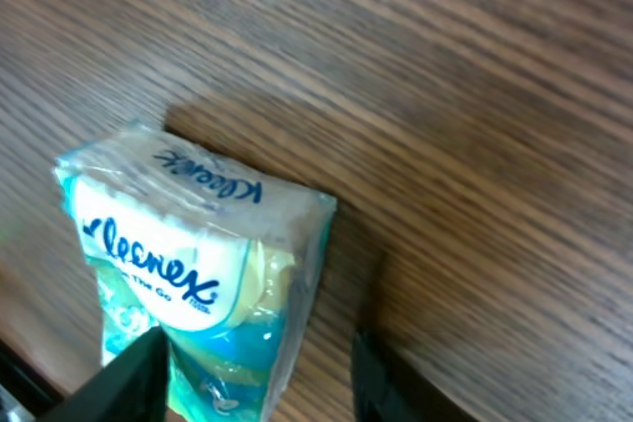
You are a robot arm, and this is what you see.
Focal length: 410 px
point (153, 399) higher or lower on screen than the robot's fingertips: Lower.
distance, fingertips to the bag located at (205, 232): 3.8 centimetres.
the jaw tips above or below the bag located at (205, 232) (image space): Below.
